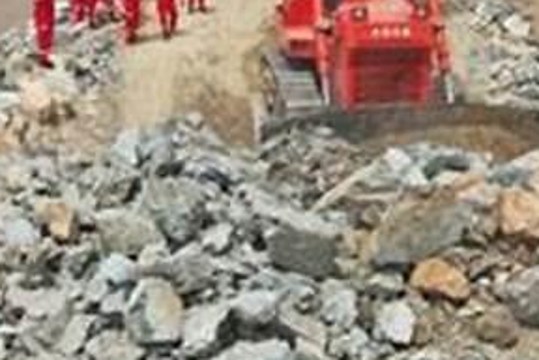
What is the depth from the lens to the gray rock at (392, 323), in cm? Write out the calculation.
Edges: (395, 300), (395, 345)
Actual size across the line of sight ~ 31.5 cm
Apparent size = 345 - 300 = 45 px
Focal length ~ 1510 px
Depth = focal length * actual size / apparent size = 1510 * 31.5 / 45 = 1057.0 cm
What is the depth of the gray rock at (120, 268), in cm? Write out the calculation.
Edges: (97, 270), (138, 270)
Actual size across the line of sight ~ 30.1 cm
Apparent size = 138 - 97 = 41 px
Depth = focal length * actual size / apparent size = 1510 * 30.1 / 41 = 1108.6 cm
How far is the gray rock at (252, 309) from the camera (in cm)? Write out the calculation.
Edges: (230, 309), (279, 309)
Actual size across the line of sight ~ 32.7 cm
Apparent size = 279 - 230 = 49 px
Depth = focal length * actual size / apparent size = 1510 * 32.7 / 49 = 1007.7 cm
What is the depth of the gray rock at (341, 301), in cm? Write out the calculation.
Edges: (338, 281), (338, 327)
Actual size across the line of sight ~ 32.0 cm
Apparent size = 327 - 281 = 46 px
Depth = focal length * actual size / apparent size = 1510 * 32.0 / 46 = 1050.4 cm
